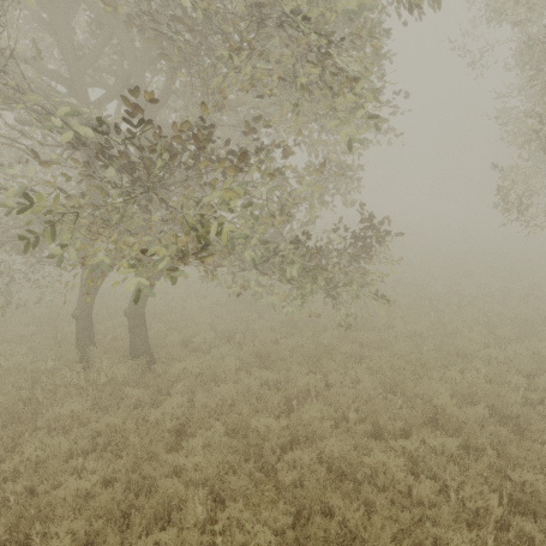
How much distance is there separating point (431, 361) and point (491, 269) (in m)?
13.1

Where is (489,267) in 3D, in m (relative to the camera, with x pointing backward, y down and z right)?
(-20.71, -0.36, 12.31)

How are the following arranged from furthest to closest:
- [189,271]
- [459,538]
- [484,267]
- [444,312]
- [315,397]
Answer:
[484,267]
[189,271]
[444,312]
[315,397]
[459,538]

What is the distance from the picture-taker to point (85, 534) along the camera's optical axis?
5681 mm

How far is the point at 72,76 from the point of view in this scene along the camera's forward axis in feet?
29.2

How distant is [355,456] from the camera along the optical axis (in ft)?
21.3

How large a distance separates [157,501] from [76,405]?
3.17m

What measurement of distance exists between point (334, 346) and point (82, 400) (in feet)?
20.6

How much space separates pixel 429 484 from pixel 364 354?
15.0ft

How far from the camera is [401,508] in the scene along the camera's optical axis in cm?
565

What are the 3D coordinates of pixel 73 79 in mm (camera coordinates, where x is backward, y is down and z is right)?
(-8925, -4436, -4495)

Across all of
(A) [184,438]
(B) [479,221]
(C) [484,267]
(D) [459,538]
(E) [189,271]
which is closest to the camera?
(D) [459,538]

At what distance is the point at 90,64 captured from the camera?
8.77 meters

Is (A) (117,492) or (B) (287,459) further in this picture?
(B) (287,459)

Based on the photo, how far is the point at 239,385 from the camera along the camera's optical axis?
884 cm

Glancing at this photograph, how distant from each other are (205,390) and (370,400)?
3.60 m

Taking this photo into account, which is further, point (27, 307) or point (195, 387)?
point (27, 307)

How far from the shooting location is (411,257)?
2302 cm

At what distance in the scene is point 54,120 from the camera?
4457 millimetres

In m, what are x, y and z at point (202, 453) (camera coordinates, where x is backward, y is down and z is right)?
(-6.88, 2.98, -1.14)

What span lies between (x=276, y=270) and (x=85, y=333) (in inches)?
201

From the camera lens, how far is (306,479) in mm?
5871

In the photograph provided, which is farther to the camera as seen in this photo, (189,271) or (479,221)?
(479,221)
